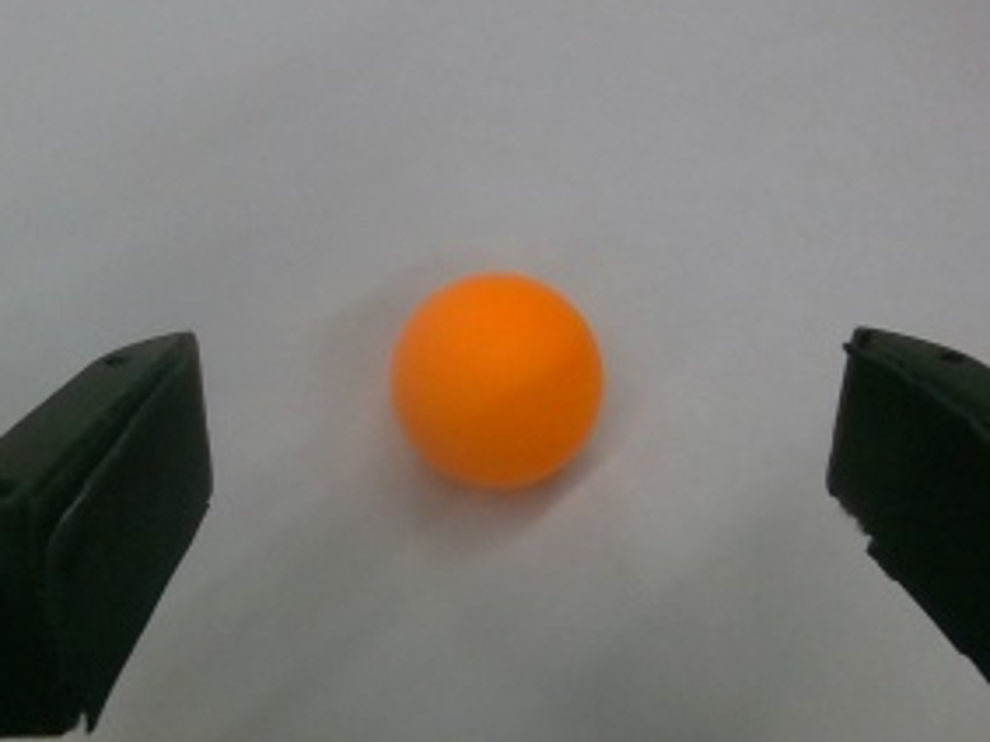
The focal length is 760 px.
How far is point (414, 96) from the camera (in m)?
0.20
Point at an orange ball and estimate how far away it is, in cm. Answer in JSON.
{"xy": [498, 369], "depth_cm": 12.9}
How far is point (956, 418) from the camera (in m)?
0.06
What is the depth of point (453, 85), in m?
0.20
